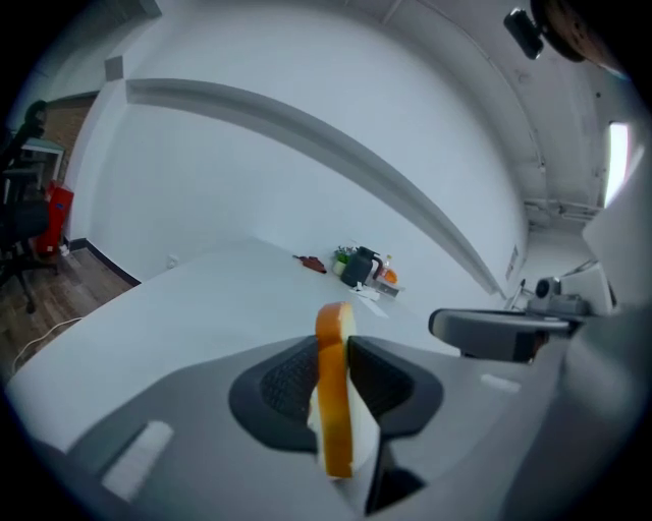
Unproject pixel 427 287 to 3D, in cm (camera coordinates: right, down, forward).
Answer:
(90.3, 24.5, 123.7)

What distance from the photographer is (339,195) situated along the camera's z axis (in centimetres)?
86.5

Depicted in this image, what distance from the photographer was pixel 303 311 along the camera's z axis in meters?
0.339

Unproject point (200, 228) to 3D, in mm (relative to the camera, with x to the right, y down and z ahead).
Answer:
(-731, -185, 727)

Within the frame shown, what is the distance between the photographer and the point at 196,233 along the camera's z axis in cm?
72.8

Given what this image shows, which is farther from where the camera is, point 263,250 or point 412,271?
point 412,271

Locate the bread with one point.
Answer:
(333, 402)

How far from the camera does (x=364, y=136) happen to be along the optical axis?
66.9cm

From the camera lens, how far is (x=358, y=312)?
1.577 ft

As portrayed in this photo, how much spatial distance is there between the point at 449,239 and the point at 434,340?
1.065 metres

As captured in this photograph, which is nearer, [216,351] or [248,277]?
[216,351]

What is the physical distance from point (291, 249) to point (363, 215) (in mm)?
487

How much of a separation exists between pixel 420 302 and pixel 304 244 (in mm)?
1165

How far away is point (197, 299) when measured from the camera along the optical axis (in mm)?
198

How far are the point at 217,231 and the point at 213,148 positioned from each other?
19.04 inches

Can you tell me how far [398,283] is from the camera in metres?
1.138

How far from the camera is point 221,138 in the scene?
62.1 cm

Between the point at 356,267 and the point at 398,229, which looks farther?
the point at 398,229
